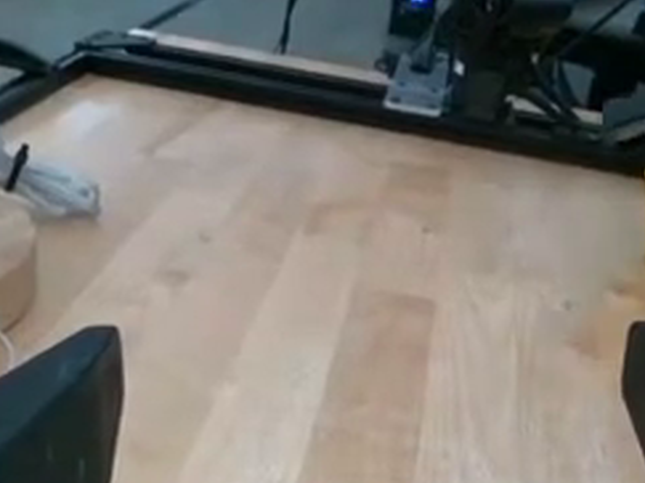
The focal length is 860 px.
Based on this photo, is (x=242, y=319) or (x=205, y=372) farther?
(x=242, y=319)

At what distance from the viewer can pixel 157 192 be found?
586mm

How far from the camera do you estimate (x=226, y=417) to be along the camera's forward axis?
0.389 metres

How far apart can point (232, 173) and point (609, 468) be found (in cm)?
34.2

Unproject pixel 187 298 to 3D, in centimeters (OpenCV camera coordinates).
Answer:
(-7.5, 3.1, 47.3)

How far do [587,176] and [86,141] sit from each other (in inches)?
16.12

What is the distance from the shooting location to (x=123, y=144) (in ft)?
2.132

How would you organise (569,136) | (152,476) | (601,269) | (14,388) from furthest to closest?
(569,136), (601,269), (152,476), (14,388)

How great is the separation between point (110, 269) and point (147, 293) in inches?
1.30

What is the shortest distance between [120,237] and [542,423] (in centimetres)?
26.5

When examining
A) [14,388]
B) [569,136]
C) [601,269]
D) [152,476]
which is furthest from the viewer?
[569,136]

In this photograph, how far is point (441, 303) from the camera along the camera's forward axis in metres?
0.506

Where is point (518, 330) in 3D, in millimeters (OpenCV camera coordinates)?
(110, 49, 490)

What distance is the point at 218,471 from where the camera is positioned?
1.173ft

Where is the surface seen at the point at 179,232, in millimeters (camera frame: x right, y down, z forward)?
(-90, -6, 538)

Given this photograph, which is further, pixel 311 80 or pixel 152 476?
pixel 311 80

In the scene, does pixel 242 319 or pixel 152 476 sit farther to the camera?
pixel 242 319

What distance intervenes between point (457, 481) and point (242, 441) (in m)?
0.094

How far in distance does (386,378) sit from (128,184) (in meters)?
0.251

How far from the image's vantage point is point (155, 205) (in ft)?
1.866

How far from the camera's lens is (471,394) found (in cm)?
43.0

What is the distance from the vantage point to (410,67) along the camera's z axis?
837mm

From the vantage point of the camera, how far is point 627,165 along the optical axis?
0.744 meters
